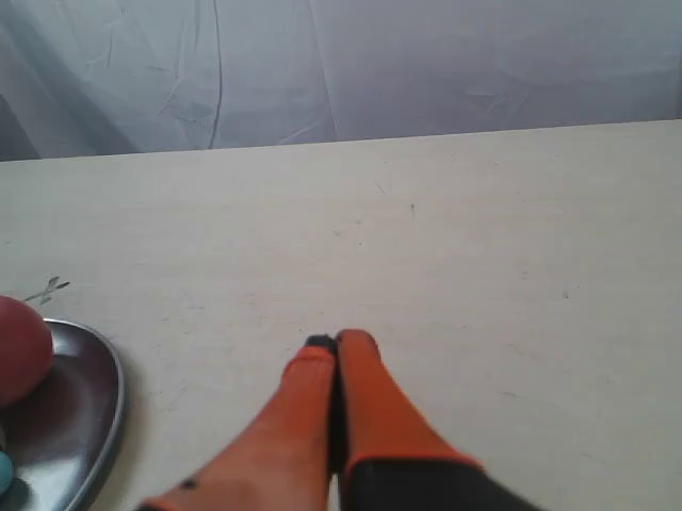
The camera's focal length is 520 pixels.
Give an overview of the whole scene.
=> An orange and black gripper reaches over a pale, mostly empty tabletop with a few small marks. At the left edge, a dark metallic dish is partly in view with a round red object and part of a teal one. A greyish, wrinkled sheet hangs behind the table.
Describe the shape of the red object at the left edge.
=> Rounded, like a ball or apple.
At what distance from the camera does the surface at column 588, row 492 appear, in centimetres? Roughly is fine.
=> The camera is 27cm from the surface at column 588, row 492.
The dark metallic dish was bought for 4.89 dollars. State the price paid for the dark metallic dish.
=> 4.89 dollars
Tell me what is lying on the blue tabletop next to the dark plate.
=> The tabletop is pale beige, not blue.
